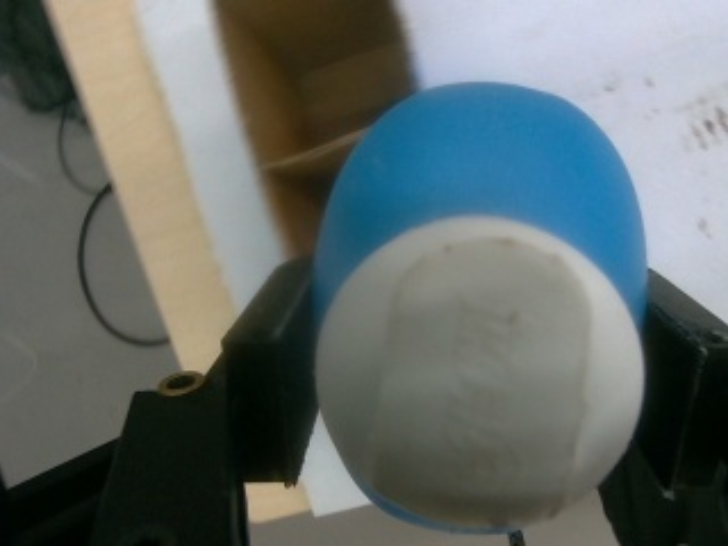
Of the pair the surface at (x=51, y=89) and the box at (x=315, y=103), the one farther out is the surface at (x=51, y=89).
Of the pair the surface at (x=35, y=465) and the surface at (x=706, y=378), the one farther out is the surface at (x=35, y=465).
Of the pair the surface at (x=594, y=467) and the surface at (x=667, y=121), the one farther out is the surface at (x=667, y=121).
Of the pair the surface at (x=331, y=331) and the surface at (x=108, y=58), the one farther out is the surface at (x=108, y=58).
